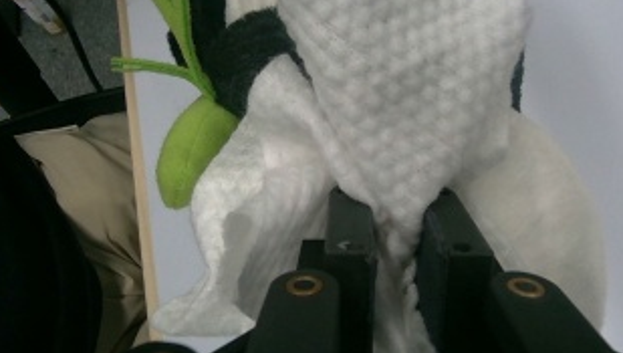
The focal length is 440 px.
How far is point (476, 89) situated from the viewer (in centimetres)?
8.6

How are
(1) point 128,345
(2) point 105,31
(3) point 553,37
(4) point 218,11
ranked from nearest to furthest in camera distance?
(4) point 218,11, (3) point 553,37, (1) point 128,345, (2) point 105,31

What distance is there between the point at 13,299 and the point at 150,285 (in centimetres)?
12.0

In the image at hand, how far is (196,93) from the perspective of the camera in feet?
0.880

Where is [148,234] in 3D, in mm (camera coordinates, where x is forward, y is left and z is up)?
(244, 88, -32)

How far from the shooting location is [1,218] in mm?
303

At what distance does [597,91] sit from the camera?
0.243 metres

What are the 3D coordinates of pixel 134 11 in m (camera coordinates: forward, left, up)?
(0.293, 0.114, 0.107)

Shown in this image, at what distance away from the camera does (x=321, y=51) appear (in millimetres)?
82

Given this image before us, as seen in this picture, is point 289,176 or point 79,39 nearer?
point 289,176

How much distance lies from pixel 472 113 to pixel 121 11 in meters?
0.287

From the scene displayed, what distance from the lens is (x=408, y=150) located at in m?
0.087

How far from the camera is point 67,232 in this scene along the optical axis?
336mm

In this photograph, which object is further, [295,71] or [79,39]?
[79,39]

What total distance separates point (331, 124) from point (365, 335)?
4.1 cm

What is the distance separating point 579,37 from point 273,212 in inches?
10.00

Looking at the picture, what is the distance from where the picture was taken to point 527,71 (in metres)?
0.252
